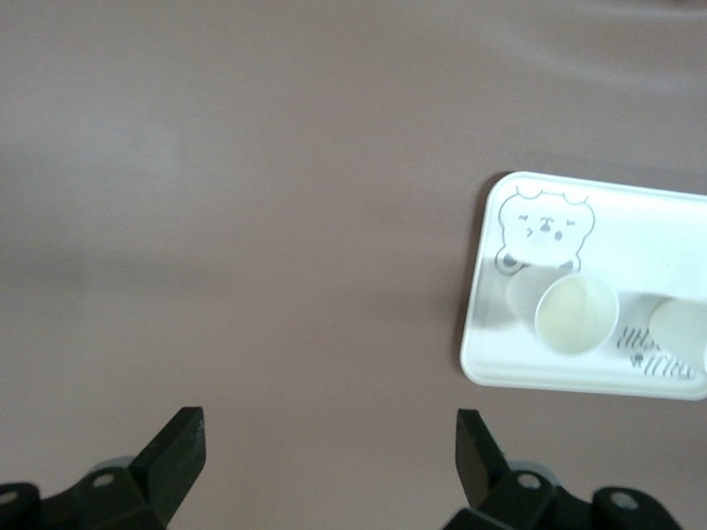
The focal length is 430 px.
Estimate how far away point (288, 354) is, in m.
0.439
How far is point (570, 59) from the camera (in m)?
0.405
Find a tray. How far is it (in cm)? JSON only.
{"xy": [632, 236], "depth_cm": 44.3}
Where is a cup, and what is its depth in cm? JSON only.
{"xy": [570, 309], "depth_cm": 40.7}
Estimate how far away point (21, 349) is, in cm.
41.5
